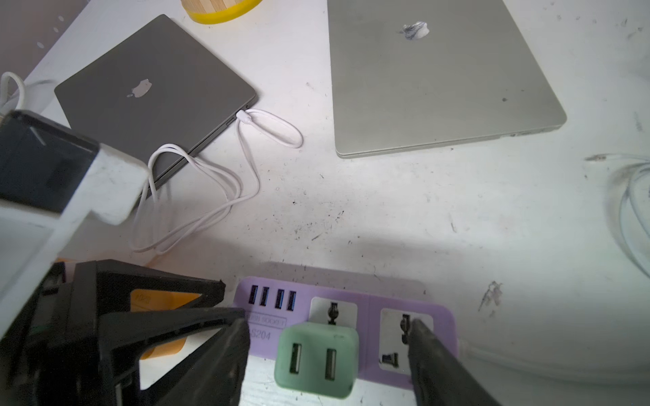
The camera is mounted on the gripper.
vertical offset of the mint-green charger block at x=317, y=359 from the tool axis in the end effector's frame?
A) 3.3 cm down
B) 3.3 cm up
A) 3.3 cm down
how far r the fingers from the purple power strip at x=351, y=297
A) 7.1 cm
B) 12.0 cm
A) 7.1 cm
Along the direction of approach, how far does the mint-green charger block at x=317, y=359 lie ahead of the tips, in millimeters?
9 mm.
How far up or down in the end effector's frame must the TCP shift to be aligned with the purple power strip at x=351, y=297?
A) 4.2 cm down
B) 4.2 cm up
A) 4.2 cm down
